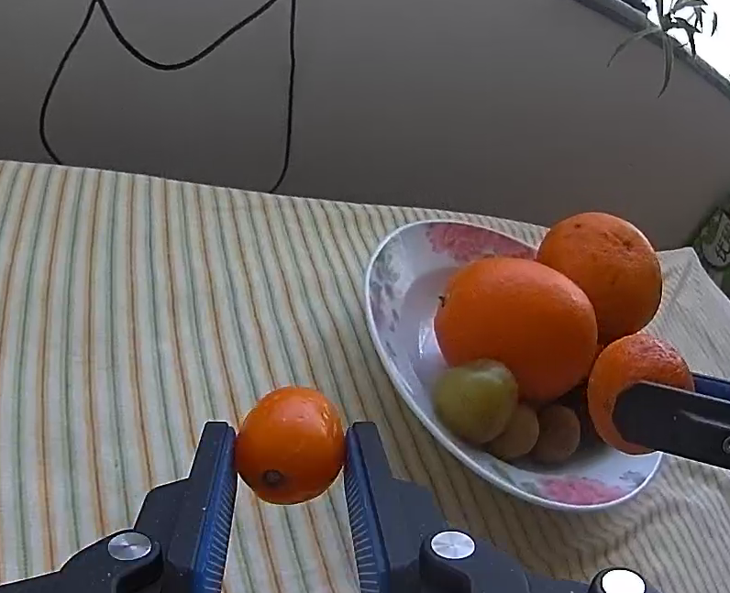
**Question:** distance camera the spot at pixel (112, 379)
(in mm)
**Answer:** around 194 mm

**Question:** Estimate the distance from the camera to the spot at pixel (392, 64). (in mm)
**Answer:** around 482 mm

**Question:** Tell me: the spot at pixel (273, 78) or the spot at pixel (248, 274), which is nearer the camera?
**Answer:** the spot at pixel (248, 274)

**Question:** What's the depth to the spot at pixel (359, 310)? (in mm)
**Answer:** around 276 mm

**Question:** The spot at pixel (409, 380) is less than 350 mm from camera, true? Answer yes or no.
**Answer:** yes

